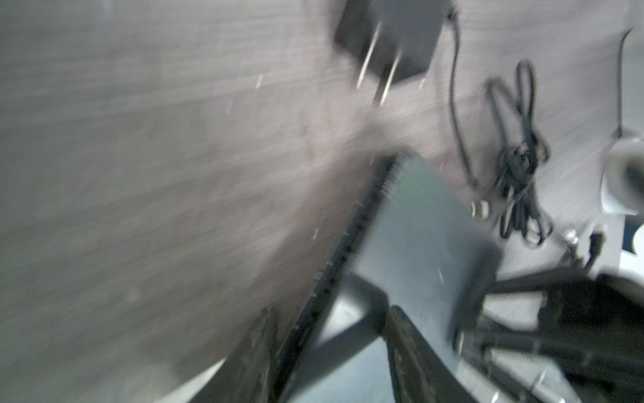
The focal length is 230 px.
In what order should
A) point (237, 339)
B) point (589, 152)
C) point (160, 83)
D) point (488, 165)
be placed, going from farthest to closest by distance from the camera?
point (589, 152)
point (488, 165)
point (237, 339)
point (160, 83)

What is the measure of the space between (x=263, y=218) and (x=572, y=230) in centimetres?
30.8

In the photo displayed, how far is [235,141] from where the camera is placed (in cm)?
8.2

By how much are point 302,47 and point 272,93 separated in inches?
0.85

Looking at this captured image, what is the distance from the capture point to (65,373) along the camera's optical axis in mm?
67

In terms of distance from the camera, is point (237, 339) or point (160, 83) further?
point (237, 339)

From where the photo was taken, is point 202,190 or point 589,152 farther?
point 589,152

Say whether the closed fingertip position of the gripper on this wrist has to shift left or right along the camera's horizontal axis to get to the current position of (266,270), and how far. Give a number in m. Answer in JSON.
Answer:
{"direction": "left", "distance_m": 0.025}

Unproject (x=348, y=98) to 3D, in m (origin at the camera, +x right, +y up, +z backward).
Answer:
(0.008, 0.040, -0.101)

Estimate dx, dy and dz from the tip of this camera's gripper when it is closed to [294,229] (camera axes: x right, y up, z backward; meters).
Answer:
(-0.014, 0.037, -0.002)

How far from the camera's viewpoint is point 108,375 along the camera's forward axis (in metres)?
0.072

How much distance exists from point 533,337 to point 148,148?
169 mm

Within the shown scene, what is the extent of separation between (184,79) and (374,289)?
98mm

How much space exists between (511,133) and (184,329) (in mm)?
227

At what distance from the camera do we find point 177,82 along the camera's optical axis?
0.234 feet

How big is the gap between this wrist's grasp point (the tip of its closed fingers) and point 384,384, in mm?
37

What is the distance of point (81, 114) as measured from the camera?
0.204ft

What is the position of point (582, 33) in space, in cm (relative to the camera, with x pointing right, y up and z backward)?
(23.7, 14.0, -20.9)

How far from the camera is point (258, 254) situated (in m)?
0.090

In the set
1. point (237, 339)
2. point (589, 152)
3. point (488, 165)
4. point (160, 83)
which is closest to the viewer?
point (160, 83)

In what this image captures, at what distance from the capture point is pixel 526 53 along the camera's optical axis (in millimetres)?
167

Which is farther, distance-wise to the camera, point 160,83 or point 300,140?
point 300,140

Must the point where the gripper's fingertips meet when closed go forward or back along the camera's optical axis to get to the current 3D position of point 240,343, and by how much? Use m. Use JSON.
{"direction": "back", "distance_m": 0.024}

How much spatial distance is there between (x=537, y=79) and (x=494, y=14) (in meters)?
0.074

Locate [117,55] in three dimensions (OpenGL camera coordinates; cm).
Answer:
(-6.1, 3.7, -6.4)

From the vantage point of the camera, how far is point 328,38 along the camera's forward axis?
0.307ft

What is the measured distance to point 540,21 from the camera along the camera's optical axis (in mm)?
172
